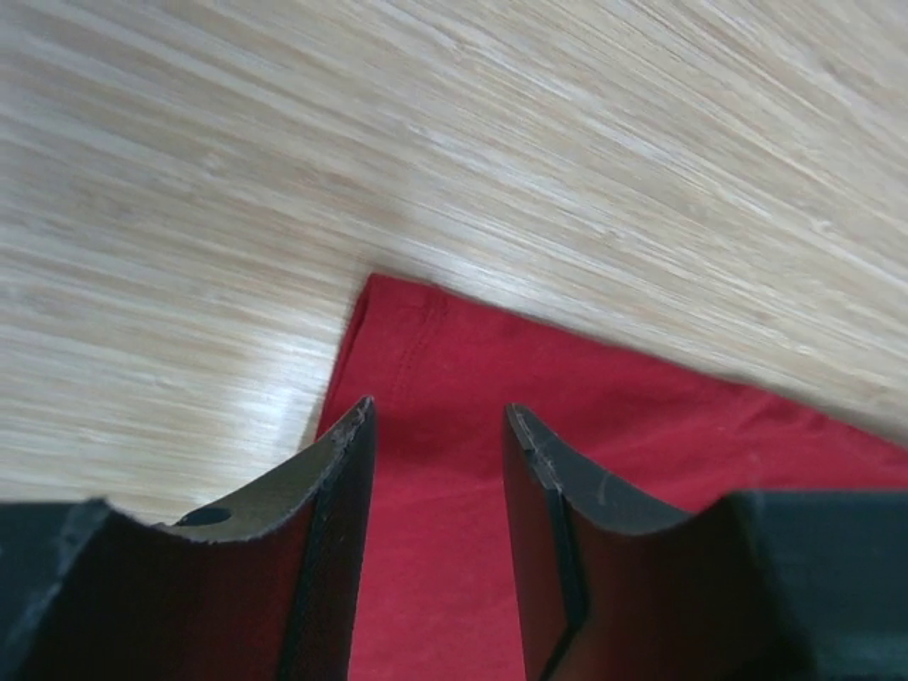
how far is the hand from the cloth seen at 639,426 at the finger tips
12.2 cm
